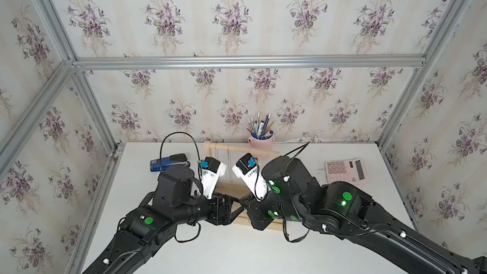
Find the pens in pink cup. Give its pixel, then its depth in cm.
(260, 129), 113.7 cm
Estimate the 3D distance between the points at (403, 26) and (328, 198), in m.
0.782
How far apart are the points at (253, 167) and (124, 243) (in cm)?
26.8
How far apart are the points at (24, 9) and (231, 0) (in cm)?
56.5
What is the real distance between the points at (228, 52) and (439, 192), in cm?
85.2
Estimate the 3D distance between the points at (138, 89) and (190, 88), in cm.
19.5
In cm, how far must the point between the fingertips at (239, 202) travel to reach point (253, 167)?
13.7
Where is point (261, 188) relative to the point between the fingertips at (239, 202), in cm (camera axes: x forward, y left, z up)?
-13.0, -4.1, 3.9
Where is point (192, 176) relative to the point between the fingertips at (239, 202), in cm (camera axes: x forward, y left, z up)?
-9.8, 9.4, 6.2
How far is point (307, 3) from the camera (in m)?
0.863
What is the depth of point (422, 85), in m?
1.025
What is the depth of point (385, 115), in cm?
117.6
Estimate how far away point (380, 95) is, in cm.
110.0
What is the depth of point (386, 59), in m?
0.974
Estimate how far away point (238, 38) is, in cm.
93.7
